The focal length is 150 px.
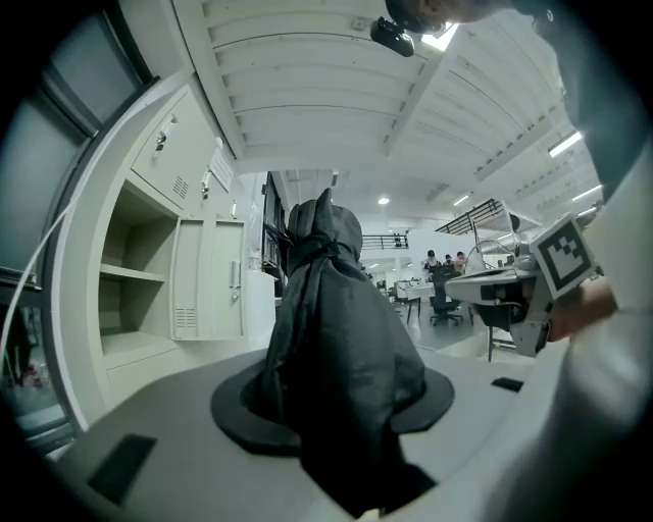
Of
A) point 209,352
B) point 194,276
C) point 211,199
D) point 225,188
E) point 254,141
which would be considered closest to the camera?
point 194,276

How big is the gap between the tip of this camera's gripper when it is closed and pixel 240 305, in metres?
0.474

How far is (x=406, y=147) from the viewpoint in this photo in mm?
1553

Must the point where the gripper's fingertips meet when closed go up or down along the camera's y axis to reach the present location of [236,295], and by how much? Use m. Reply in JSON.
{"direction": "down", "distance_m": 0.054}

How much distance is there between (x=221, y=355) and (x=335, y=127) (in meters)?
2.256

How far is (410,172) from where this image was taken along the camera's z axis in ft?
6.387

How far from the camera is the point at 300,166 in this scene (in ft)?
5.721

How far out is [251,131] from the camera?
1.356m

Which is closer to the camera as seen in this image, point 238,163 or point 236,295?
point 236,295

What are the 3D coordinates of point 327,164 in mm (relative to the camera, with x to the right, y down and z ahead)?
(-13, -1225, 1724)

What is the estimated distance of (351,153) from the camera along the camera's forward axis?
66.76 inches

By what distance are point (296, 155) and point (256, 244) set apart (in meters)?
1.208

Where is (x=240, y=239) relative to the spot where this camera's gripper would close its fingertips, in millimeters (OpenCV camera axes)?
(-322, -139, 395)

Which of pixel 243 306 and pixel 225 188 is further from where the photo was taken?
pixel 225 188

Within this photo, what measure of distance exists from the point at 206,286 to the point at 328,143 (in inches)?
79.92

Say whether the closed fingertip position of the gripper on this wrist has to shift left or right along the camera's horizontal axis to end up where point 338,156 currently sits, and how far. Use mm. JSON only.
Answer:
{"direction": "right", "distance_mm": 118}

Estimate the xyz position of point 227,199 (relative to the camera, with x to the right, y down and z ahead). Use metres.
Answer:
(-0.560, -0.354, 0.729)

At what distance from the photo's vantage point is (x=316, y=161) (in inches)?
66.10

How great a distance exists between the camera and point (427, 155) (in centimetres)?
163.5

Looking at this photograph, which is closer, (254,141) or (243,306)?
(243,306)

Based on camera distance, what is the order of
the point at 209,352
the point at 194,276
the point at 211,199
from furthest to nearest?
1. the point at 211,199
2. the point at 209,352
3. the point at 194,276

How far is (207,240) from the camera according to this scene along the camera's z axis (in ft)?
1.458

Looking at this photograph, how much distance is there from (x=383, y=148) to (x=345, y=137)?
54.0 cm

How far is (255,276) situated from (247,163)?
1.516m

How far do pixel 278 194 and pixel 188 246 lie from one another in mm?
5549

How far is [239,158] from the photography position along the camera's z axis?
1516 millimetres

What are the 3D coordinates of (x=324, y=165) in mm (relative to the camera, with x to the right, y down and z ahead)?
(-39, -1220, 1738)
